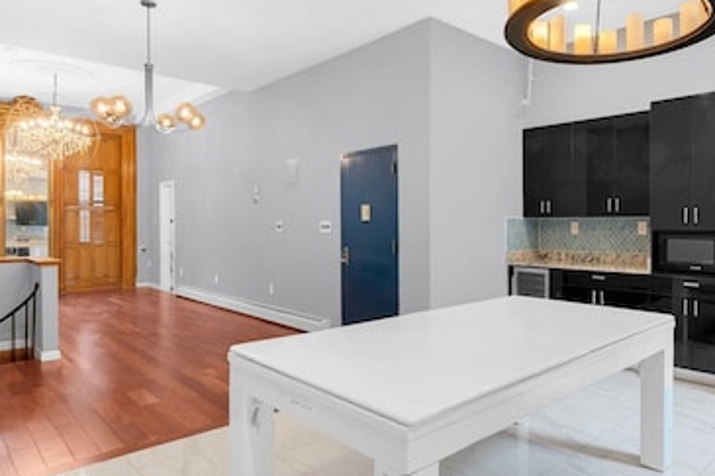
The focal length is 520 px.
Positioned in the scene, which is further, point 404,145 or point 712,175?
point 404,145

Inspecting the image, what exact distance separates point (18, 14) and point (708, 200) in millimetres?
5713

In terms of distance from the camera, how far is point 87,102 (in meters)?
9.19

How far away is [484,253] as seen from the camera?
187 inches

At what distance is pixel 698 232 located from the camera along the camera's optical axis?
11.8 feet

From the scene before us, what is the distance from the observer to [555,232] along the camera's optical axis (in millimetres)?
5075

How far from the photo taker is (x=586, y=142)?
4.48 m

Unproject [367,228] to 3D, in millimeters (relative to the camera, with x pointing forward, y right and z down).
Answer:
(5070, 142, -99)

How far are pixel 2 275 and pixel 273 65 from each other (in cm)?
338

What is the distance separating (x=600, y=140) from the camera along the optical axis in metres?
4.36

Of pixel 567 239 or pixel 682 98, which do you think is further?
pixel 567 239

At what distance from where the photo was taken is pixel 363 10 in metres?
4.28

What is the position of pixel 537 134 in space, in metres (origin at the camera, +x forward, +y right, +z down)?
(4.91, 1.83, -1.04)

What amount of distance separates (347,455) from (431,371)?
142cm

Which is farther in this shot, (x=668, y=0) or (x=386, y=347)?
(x=668, y=0)

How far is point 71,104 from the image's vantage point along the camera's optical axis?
365 inches

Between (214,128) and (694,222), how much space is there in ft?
21.7

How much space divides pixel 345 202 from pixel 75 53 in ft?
10.1

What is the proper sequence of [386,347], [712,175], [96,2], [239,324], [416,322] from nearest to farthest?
[386,347]
[416,322]
[712,175]
[96,2]
[239,324]

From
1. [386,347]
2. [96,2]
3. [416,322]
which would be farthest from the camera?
[96,2]

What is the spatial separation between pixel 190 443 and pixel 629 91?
4.25m

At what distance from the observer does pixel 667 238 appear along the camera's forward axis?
3806mm

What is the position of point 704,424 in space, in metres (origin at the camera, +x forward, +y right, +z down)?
(2.92, 2.17, 1.16)
